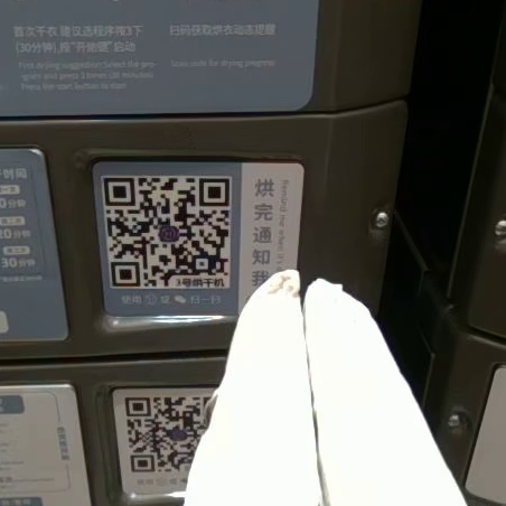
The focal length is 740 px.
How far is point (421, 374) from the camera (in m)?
0.486
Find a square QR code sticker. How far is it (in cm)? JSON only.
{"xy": [161, 420], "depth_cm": 43.0}
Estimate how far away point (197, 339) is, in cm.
39.6
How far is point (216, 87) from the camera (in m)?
0.319
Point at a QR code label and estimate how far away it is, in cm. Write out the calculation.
Pixel: (167, 211)
Edge pixels: (105, 232), (231, 232)
Apparent size = 231 - 105 = 126 px
Real size ~ 6.1 cm
Depth = focal length * real size / apparent size = 740 * 6.1 / 126 = 35.8 cm
